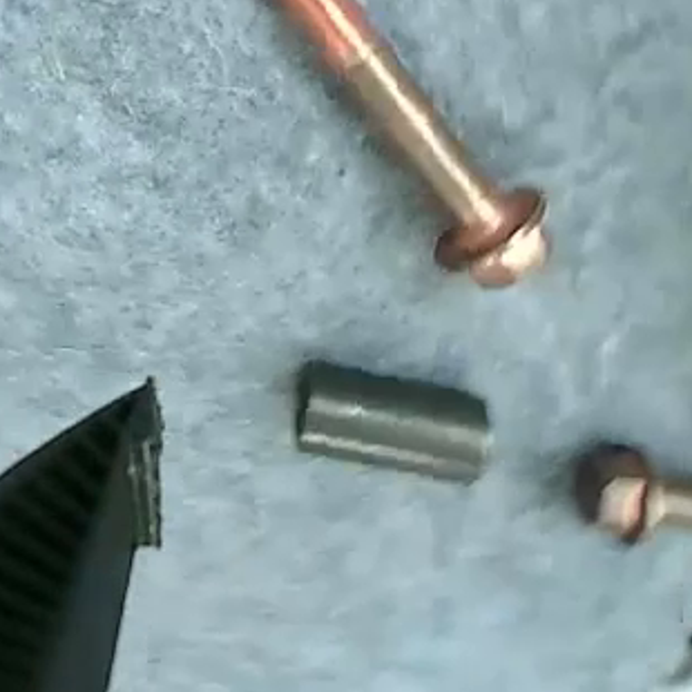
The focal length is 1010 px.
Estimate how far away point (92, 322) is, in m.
0.196
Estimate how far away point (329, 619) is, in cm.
22.7
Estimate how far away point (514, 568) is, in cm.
21.4
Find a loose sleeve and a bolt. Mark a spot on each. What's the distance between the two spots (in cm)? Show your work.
Loose sleeve: pixel (393, 418), depth ≈ 18.5 cm
Bolt: pixel (652, 498), depth ≈ 18.9 cm
Gap across the image ≈ 5.1 cm
Depth gap = 18.9 - 18.5 = 0.4 cm
Distance = sqrt(gap across the image^2 + depth gap^2) = sqrt(5.1^2 + 0.4^2) = 5.1 cm
